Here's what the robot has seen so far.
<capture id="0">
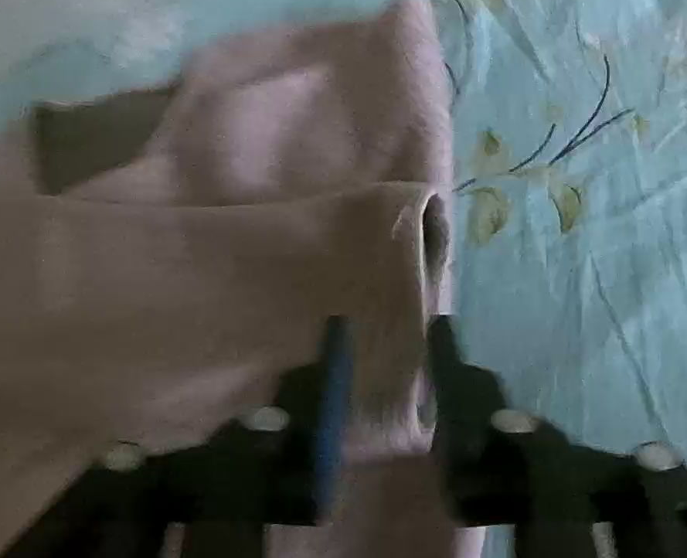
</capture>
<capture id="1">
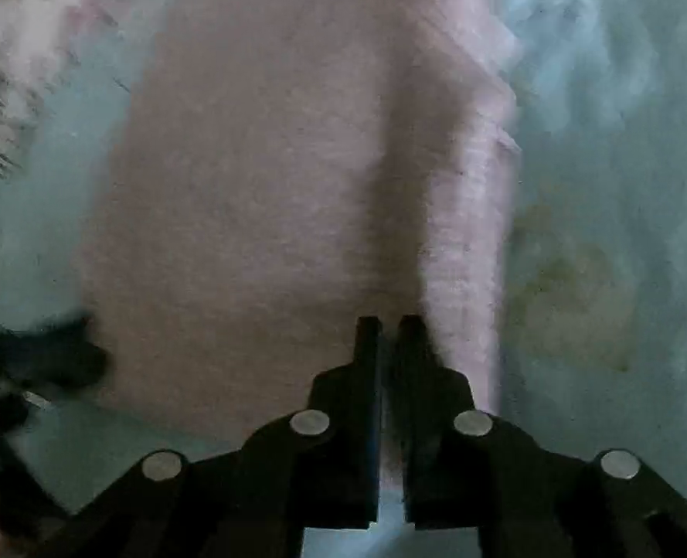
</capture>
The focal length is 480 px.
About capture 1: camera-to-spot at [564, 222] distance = 13.2 cm
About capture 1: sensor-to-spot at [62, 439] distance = 23.3 cm
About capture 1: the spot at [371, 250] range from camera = 16.4 cm
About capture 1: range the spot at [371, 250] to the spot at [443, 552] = 10.0 cm
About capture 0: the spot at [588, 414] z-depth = 15.4 cm
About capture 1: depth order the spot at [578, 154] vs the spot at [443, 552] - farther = The spot at [578, 154]
